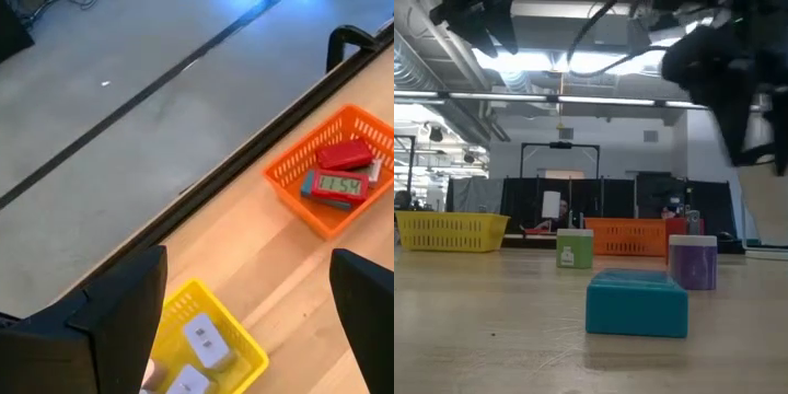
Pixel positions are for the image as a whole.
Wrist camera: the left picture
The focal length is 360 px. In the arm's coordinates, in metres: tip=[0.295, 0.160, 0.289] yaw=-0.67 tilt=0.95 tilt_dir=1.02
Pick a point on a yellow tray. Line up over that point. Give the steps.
Yellow tray: pixel (202, 341)
Spot straight below the gripper: (272, 382)
Error right in the image ≈ -0.062 m
Error up in the image ≈ 0.029 m
Image right, in the arm's axes = (cos(yaw), sin(yaw)) = (cos(-0.67), sin(-0.67)) = (0.784, -0.621)
Image up, in the arm's axes = (-sin(yaw), cos(yaw)) = (0.621, 0.784)
Move = error right × image right + error up × image up = -0.062 × (0.784, -0.621) + 0.029 × (0.621, 0.784) = (-0.031, 0.061) m
Goal = tip + move = (0.295, 0.160) + (-0.031, 0.061) = (0.264, 0.221) m
Distance to move = √((-0.031)² + 0.061²) = 0.068 m
Lined up before moving (within 0.02 m)? 0.068 ≥ 0.02, so no
